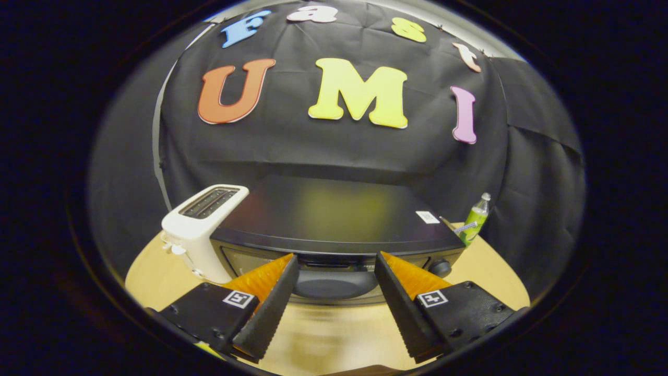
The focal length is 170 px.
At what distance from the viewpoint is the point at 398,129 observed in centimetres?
51.7

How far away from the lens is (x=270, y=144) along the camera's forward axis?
491 mm

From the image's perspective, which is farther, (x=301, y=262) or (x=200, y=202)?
(x=200, y=202)

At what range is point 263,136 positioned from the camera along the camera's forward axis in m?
0.48

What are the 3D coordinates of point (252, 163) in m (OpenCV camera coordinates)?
(-0.280, -0.117, 0.502)

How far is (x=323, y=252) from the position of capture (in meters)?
0.16

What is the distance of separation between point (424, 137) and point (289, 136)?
466 mm

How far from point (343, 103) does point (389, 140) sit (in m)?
0.21

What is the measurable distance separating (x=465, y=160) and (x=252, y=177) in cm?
85.2

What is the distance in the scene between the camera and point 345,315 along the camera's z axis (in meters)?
0.23

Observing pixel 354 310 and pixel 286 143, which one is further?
pixel 286 143

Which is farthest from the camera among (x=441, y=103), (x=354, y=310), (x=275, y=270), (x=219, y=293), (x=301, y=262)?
(x=441, y=103)

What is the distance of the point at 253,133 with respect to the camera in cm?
46.8

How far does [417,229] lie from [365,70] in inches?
24.00

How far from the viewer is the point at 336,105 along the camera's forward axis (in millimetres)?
474

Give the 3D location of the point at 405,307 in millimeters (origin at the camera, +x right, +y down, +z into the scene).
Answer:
(37, 70, 68)

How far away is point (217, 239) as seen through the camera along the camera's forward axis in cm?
14.8

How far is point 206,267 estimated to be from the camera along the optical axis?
203 mm

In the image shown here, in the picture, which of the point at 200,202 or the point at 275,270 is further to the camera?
the point at 200,202

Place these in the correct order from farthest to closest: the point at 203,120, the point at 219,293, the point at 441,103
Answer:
the point at 441,103 → the point at 203,120 → the point at 219,293

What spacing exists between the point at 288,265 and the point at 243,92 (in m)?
0.61

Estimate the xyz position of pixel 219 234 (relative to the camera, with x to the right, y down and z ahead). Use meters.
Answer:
(-0.132, 0.051, 0.154)

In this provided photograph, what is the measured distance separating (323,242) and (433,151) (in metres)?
0.58
